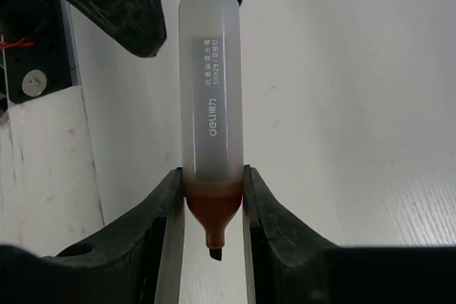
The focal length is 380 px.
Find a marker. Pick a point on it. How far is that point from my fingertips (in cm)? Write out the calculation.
Where the fingertips would meet: at (215, 176), depth ~ 14.9 cm
Marker: at (210, 54), depth ~ 14.1 cm
Forward = object depth - fingertip depth = 14.1 - 14.9 = -0.8 cm
Right of the fingertips ~ -0.1 cm
Down from the fingertips ~ -4.6 cm
Straight-line distance = sqrt(forward**2 + right**2 + down**2) = sqrt((-0.8)**2 + (-0.1)**2 + (-4.6)**2) = 4.7 cm
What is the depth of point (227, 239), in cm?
33.0
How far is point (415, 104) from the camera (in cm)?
32.4
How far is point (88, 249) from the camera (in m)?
0.072
